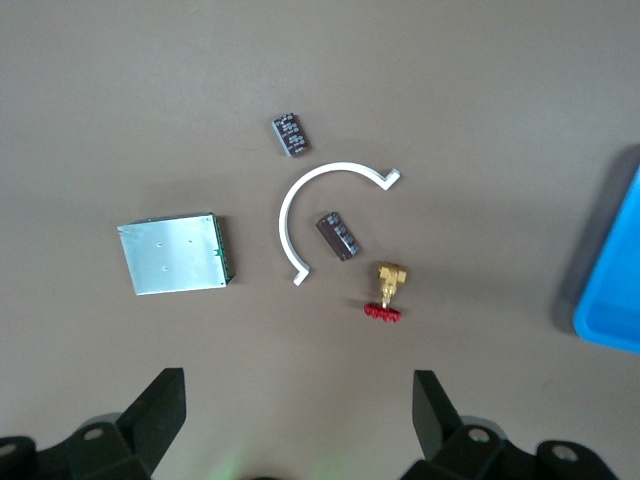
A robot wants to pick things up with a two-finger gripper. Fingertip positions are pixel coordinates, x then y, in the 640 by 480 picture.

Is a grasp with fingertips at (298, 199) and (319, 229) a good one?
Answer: No

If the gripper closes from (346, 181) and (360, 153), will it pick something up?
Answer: Yes

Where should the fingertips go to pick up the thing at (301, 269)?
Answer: [[289, 178], [306, 193]]

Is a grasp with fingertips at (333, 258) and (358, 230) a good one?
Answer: Yes

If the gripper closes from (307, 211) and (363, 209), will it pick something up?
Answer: No

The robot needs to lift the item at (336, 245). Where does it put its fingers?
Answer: [[322, 245], [353, 224]]

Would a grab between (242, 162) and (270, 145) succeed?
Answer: No

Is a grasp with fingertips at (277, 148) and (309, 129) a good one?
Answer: Yes

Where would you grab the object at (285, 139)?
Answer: [[274, 143], [308, 127]]

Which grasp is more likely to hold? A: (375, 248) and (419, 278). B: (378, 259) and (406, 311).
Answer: B

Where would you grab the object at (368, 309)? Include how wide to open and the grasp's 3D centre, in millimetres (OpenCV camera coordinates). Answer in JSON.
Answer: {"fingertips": [[371, 286], [402, 291]], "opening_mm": 43, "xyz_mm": [88, 61, 533]}

